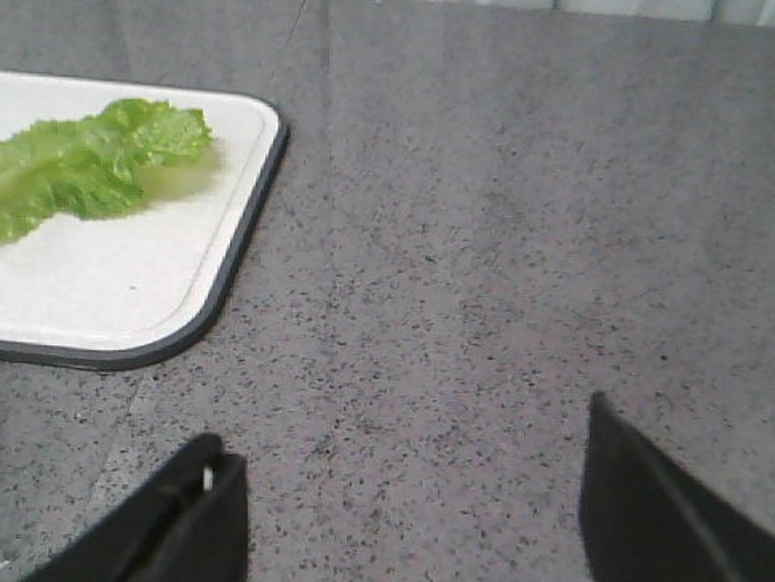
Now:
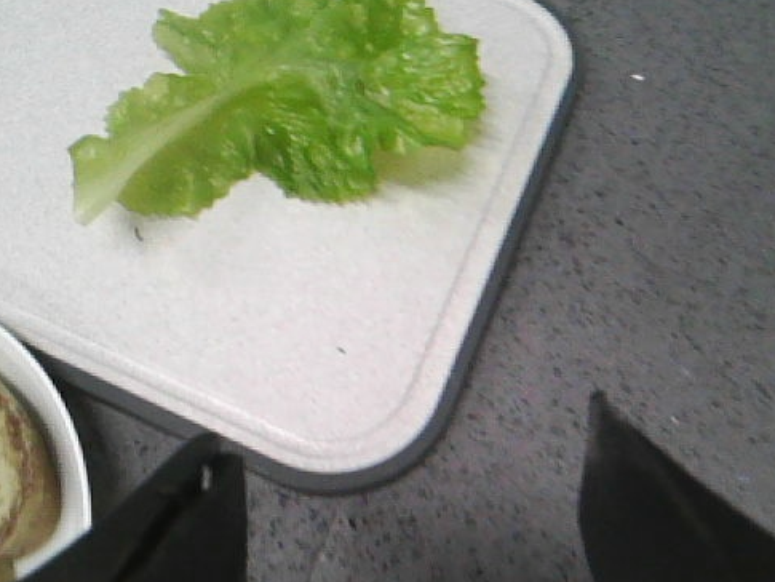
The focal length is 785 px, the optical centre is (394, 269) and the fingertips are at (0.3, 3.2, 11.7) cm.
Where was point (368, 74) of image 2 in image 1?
[128, 139]
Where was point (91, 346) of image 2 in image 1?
out of view
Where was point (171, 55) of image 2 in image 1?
out of view
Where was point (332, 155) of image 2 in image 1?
[111, 190]
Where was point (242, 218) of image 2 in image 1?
[49, 237]
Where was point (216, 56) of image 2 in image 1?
[19, 150]
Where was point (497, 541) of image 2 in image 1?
[261, 365]
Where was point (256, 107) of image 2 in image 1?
[52, 174]
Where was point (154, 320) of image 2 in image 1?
out of view
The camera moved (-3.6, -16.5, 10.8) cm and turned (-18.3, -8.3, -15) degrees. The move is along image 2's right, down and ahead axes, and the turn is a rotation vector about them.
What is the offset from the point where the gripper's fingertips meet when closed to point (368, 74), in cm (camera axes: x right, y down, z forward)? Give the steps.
Match in image 1: (128, 139)
Lens distortion: small
With the camera's turn undone = (128, 139) rotated by (18.3, 8.3, 15) degrees = (305, -189)
Disparity in y = -189 - 74 = -263 px
Pixels from centre = -189 - 269 = -458 px
Depth = (focal length · move down - pixels from centre · move ahead) / disparity = (785 · (-16.5) - (-458) · 10.8) / (-263) = (-12952.5 - (-4946.4)) / (-263) = -8006.1 / (-263) = 30.4 cm
Right of the camera = (x - centre x) · depth / focal length = (368 - 394) · 30.4 / 785 = -1.0 cm
Down from the camera = (y - centre y) · depth / focal length = (74 - 269) · 30.4 / 785 = -7.6 cm
Offset = (right, down, depth) - fingertips = (-1.0, -7.6, 30.4) - (0.3, 3.2, 11.7) = (-1.3, -10.8, 18.7) cm
Is that point where the fingertips would close? no
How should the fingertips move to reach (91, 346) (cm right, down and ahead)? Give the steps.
Match in image 1: out of view, so can't triangulate
Depth ≈ 25.7 cm
Right of the camera = (x - centre x) · depth / focal length = (91 - 394) · 25.7 / 785 = -9.9 cm
Down from the camera = (y - centre y) · depth / focal length = (346 - 269) · 25.7 / 785 = 2.5 cm
Offset = (right, down, depth) - fingertips = (-9.9, 2.5, 25.7) - (0.3, 3.2, 11.7) = (-10.2, -0.7, 14.0) cm
Is that point where the fingertips would close? no
